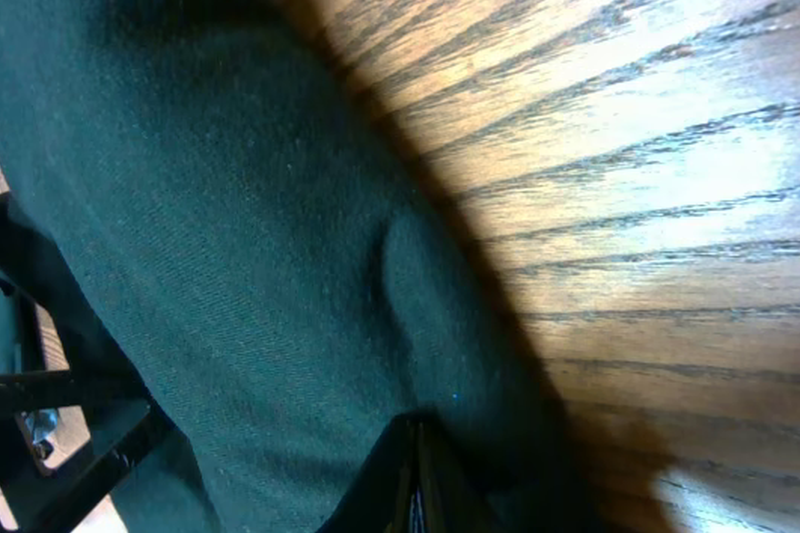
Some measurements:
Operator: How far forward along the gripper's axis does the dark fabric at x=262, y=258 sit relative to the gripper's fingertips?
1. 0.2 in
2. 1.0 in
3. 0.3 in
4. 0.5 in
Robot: 2.
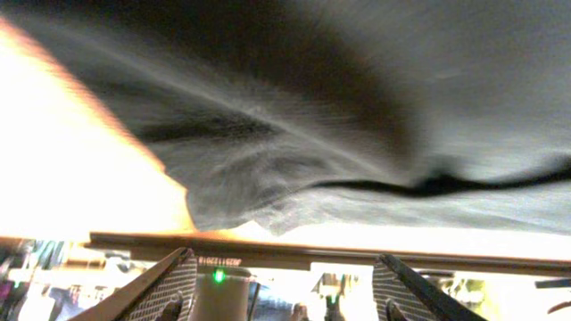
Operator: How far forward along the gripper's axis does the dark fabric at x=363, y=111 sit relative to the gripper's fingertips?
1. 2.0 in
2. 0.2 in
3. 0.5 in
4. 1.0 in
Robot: 4.
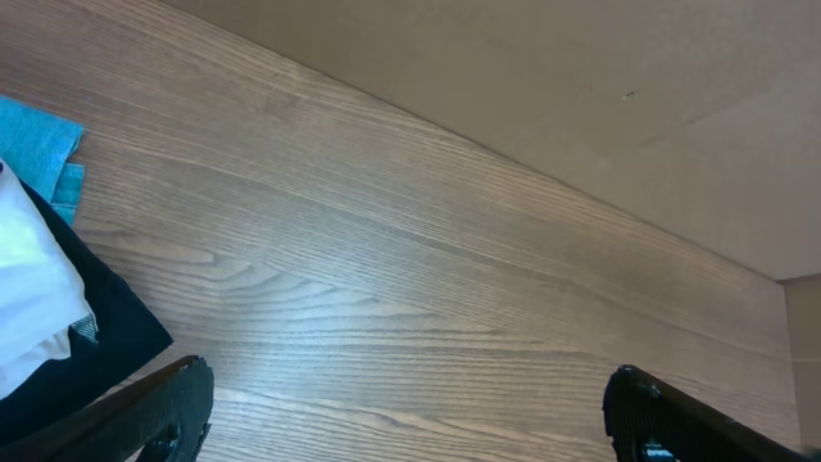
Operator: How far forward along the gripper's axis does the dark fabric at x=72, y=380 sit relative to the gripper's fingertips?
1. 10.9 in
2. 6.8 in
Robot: 2.
